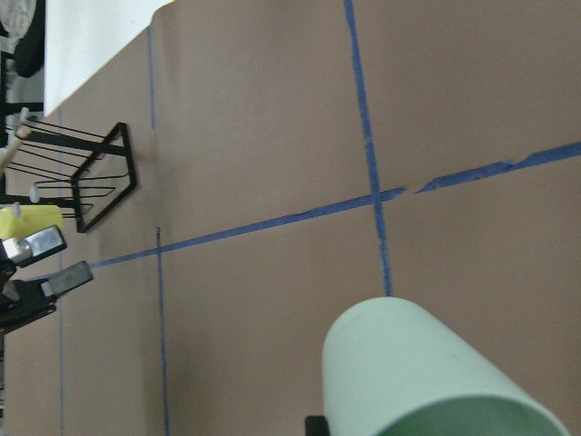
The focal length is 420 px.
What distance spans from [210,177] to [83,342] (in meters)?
0.497

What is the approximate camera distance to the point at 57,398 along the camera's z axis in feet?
3.018

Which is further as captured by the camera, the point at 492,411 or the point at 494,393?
the point at 492,411

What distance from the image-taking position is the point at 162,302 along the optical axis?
665 mm

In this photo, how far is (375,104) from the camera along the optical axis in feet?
1.400

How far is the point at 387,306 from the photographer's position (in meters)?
0.177

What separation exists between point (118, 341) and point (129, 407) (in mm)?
112

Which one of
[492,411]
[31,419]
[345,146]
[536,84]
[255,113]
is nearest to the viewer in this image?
[492,411]

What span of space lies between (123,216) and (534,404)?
74.0 centimetres

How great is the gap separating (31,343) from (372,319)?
113.9 cm

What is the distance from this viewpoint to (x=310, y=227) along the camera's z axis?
47.5 centimetres

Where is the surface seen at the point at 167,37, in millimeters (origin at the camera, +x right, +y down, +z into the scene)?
(-205, -296, 694)

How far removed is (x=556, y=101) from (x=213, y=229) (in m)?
0.425

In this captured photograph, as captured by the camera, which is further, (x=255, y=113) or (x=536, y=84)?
(x=255, y=113)

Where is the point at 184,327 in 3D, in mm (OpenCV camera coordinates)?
(-159, 165, 624)

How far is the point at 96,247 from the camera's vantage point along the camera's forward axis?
827 millimetres

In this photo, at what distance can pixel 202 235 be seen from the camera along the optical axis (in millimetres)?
606

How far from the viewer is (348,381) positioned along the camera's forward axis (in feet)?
0.473

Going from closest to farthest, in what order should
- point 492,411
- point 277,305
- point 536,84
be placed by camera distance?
point 492,411 → point 536,84 → point 277,305

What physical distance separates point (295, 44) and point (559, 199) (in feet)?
1.094

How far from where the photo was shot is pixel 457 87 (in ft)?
1.222

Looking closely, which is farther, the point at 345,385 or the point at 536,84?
the point at 536,84

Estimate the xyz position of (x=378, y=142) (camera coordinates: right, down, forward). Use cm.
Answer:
(8.7, -7.5, 42.3)
